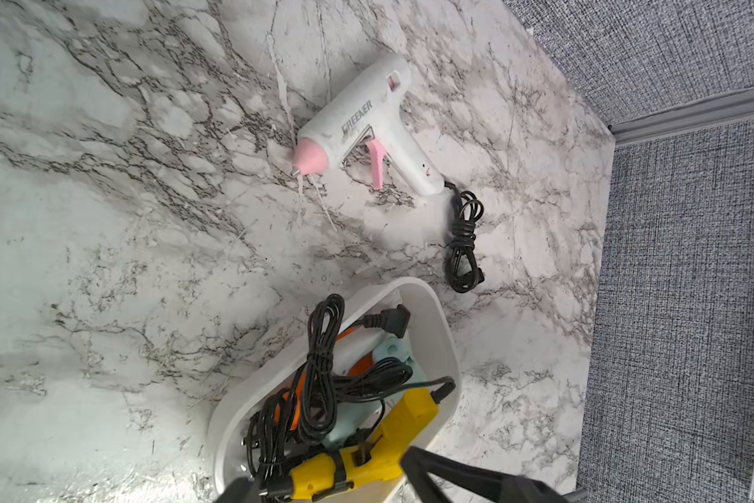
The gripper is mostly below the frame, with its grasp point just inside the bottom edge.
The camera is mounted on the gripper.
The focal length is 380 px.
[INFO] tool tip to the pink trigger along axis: 32.5 cm.
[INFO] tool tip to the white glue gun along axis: 29.9 cm.
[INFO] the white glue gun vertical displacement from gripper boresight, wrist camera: Up by 6.1 cm.
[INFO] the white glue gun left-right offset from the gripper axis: Left by 1.2 cm.
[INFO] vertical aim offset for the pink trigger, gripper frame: Up by 3.3 cm.
